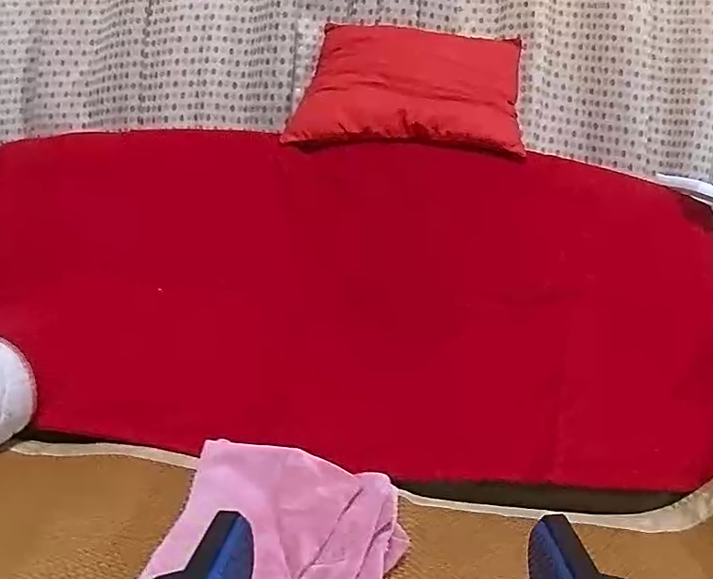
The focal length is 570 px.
lens-to-pixel (261, 67) distance: 1.104 meters.
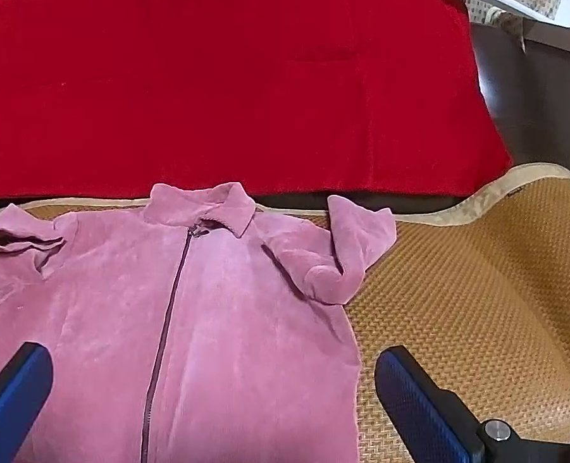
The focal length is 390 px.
lens-to-pixel (43, 257) distance: 0.449 meters.
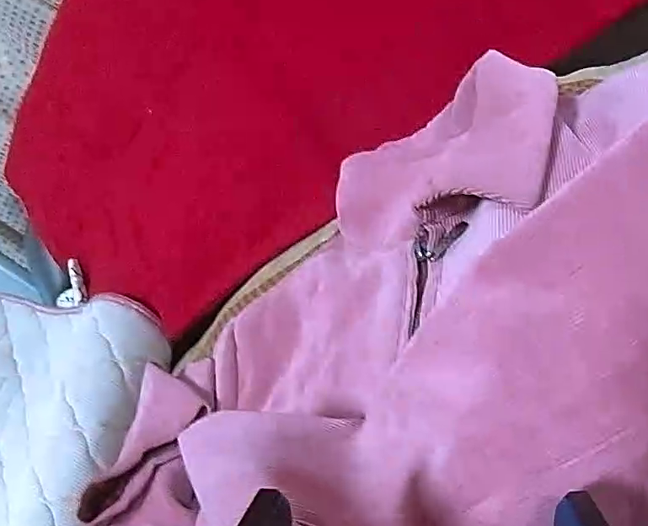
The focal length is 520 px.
lens-to-pixel (564, 375) distance: 0.136 meters.
